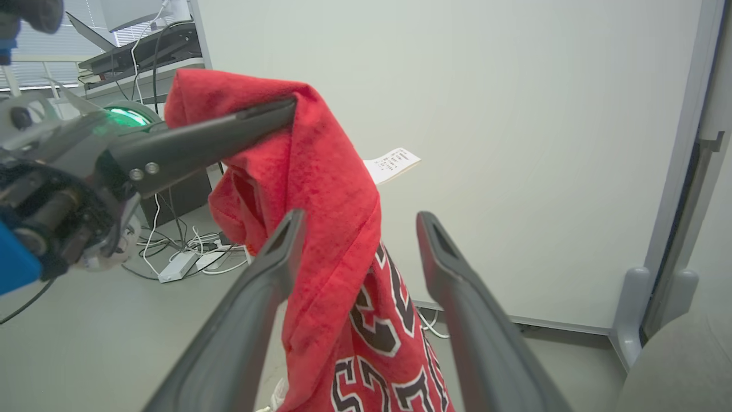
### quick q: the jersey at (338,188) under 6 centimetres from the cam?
nope

